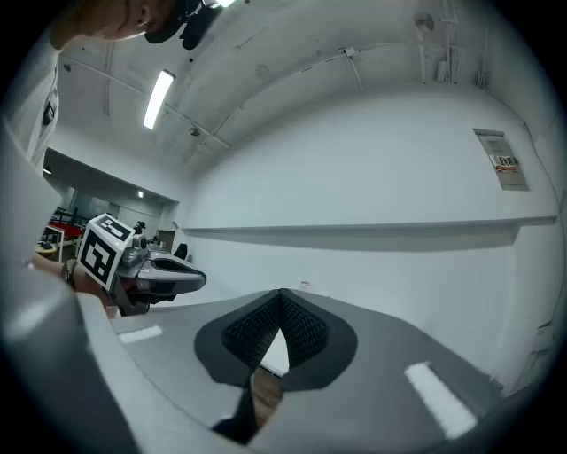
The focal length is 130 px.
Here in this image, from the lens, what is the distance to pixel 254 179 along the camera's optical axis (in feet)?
5.057

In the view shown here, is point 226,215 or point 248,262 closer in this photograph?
point 248,262

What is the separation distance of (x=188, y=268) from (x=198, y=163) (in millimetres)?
4022

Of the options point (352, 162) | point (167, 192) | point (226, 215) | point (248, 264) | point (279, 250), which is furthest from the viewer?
point (167, 192)

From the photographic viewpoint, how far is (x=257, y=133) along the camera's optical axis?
6.270ft

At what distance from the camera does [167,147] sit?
2.648 meters

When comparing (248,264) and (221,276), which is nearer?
(248,264)

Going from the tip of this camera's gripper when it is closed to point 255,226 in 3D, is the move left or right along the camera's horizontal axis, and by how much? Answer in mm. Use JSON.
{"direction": "left", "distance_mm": 260}

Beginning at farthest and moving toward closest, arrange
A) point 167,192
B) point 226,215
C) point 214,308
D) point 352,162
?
1. point 167,192
2. point 226,215
3. point 352,162
4. point 214,308

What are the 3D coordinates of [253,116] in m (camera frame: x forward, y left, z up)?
(1.717, 0.443, 1.648)

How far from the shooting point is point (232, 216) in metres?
1.606

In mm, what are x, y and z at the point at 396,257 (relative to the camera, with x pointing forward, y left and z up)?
(698, -741, -224)

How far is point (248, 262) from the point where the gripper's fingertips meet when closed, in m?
1.469

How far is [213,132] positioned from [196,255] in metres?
2.380

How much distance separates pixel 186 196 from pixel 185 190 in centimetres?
18.3

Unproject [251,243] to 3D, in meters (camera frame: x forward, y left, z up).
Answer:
(1.517, 0.365, -0.236)

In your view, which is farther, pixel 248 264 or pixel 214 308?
pixel 248 264

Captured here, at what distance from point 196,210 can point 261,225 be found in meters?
2.131

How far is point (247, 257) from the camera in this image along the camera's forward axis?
1494 millimetres

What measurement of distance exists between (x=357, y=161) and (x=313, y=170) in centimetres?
36.6

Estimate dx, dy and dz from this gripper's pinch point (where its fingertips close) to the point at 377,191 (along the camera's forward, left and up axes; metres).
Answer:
(0.631, -0.618, 0.259)

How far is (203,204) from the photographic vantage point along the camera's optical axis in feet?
7.829

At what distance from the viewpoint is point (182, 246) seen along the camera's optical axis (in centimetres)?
223.7

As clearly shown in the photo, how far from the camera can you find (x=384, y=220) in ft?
2.217

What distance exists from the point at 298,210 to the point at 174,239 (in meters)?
3.997

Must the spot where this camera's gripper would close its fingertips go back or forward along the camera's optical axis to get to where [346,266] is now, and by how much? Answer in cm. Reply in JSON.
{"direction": "forward", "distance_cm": 77.4}

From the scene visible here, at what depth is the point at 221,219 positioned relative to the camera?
1771mm
